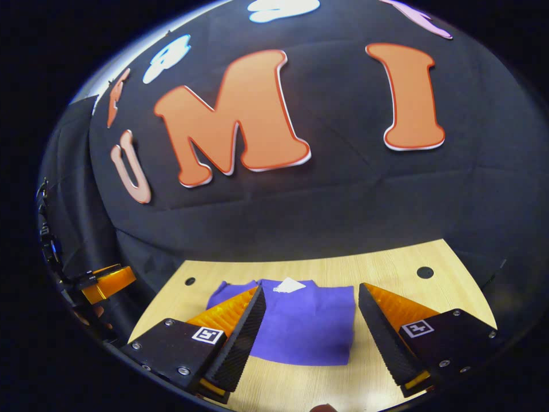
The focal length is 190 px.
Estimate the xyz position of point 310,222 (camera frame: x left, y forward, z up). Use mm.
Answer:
(-96, 483, -50)

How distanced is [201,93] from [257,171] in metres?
0.263

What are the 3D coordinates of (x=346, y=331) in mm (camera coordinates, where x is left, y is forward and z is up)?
(-147, 297, -324)

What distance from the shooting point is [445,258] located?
0.365m

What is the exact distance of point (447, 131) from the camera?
23.5 centimetres

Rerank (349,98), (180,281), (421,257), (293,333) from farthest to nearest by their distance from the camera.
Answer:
(180,281)
(421,257)
(293,333)
(349,98)

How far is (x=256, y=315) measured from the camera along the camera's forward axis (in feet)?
0.379

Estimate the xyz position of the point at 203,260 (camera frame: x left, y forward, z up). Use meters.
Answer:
(0.318, 0.731, -0.261)

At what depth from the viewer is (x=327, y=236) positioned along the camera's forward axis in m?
0.508

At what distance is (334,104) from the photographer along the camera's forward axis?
28.6 cm

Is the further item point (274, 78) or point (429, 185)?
point (429, 185)

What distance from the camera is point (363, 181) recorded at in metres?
0.374

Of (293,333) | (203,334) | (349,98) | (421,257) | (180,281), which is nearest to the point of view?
(203,334)

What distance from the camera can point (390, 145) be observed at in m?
0.303

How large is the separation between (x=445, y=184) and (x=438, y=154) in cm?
10.4

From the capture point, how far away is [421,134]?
265mm

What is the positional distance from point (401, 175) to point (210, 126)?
457mm

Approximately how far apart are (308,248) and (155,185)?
559 millimetres

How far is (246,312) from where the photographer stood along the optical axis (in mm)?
105

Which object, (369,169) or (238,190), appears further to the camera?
(238,190)

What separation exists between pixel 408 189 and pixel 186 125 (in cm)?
57.5

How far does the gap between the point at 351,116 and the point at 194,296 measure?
2.546 feet

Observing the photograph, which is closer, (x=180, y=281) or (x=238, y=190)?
(x=238, y=190)
